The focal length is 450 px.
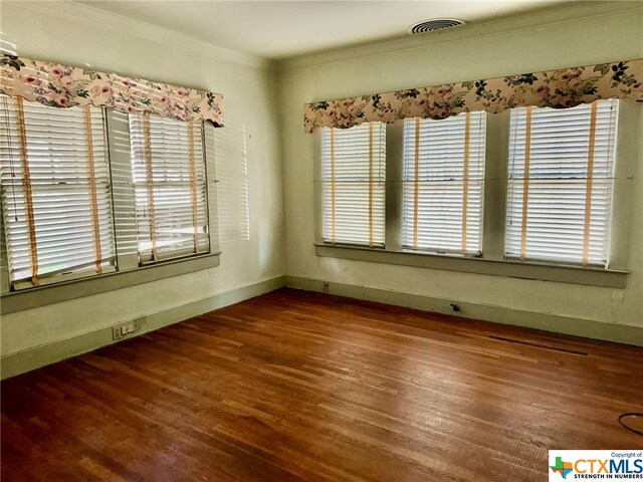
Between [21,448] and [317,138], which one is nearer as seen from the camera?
[21,448]

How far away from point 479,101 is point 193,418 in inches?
135

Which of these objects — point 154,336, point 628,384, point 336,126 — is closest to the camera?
point 628,384

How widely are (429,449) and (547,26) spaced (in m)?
3.43

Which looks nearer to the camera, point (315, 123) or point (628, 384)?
point (628, 384)

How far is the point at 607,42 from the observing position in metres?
3.48

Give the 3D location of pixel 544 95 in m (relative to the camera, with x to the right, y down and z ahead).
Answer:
(1.84, -1.20, 3.68)

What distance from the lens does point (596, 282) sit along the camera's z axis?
12.1 feet

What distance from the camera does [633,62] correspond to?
133 inches

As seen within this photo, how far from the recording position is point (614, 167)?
3.53m

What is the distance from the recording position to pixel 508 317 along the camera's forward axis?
4133 mm

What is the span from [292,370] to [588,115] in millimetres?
3068

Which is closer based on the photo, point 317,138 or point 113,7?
point 113,7

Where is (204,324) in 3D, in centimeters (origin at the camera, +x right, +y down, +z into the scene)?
(-112, 80, 425)

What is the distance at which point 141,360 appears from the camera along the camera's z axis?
11.3 ft

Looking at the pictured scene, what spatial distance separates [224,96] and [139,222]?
1.64 m

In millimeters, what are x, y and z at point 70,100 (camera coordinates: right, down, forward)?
(-1858, -1039, 3303)

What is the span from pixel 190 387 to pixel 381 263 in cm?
249

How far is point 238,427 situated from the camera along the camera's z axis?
2510 mm

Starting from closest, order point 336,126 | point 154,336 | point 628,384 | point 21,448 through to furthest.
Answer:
1. point 21,448
2. point 628,384
3. point 154,336
4. point 336,126

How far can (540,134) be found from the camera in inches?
149

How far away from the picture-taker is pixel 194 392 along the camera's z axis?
2936mm

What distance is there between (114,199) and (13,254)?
0.84m
